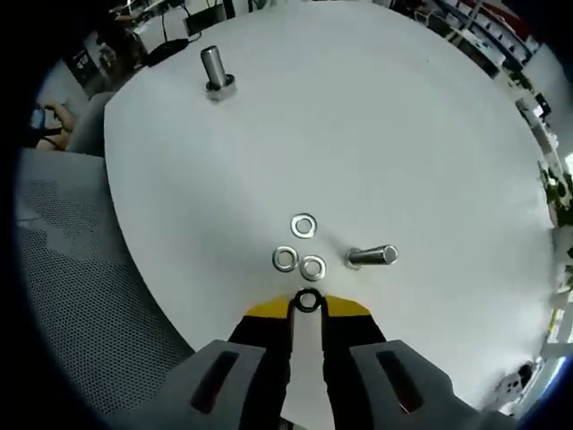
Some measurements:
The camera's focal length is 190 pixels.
**How wide do my fingers need to spread to hold the washer at <303, 217>?**
0.019 meters

**What's the distance to the washer at <303, 217> from the camera position?**
0.145 meters

